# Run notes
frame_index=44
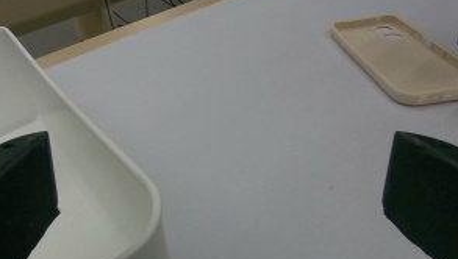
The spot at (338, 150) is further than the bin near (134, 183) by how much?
0.15 meters
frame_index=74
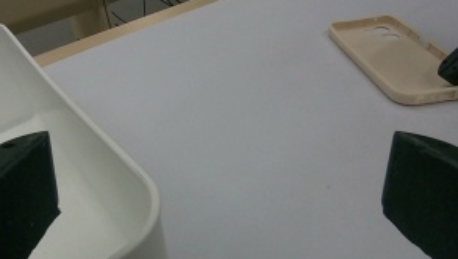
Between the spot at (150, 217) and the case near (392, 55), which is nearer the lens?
The spot at (150, 217)
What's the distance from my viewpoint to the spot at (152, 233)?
0.11 meters
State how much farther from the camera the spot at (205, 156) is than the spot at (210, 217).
0.05 meters
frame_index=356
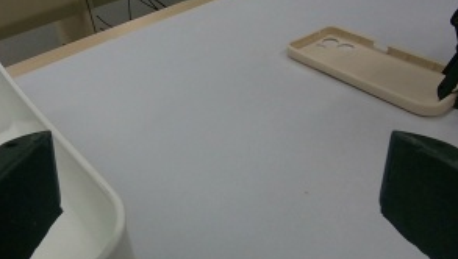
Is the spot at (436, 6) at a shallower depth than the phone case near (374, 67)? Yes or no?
No
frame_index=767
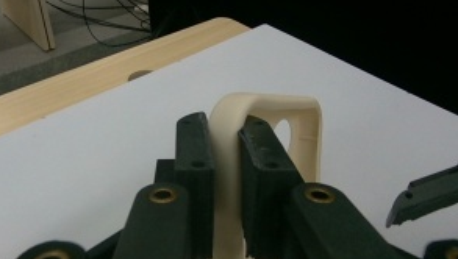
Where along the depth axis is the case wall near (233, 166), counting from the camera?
0.10 meters
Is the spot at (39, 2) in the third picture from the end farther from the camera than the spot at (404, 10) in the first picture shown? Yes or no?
Yes
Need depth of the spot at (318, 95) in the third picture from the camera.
0.34 meters
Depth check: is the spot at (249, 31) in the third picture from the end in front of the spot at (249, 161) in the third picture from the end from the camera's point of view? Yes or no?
No
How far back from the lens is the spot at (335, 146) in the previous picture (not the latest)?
0.28 meters
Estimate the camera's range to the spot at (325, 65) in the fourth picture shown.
0.48 meters
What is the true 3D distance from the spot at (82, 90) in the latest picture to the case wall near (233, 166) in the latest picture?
0.40 meters
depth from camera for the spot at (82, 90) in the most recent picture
0.44 meters
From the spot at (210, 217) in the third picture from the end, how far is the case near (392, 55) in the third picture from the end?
0.29 meters
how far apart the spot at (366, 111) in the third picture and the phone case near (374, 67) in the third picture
0.08 meters
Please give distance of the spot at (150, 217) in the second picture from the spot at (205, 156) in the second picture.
0.16 meters
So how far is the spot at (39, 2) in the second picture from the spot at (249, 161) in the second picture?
1.56 meters
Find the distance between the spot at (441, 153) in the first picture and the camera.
0.08 meters
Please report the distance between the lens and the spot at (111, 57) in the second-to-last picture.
0.43 meters
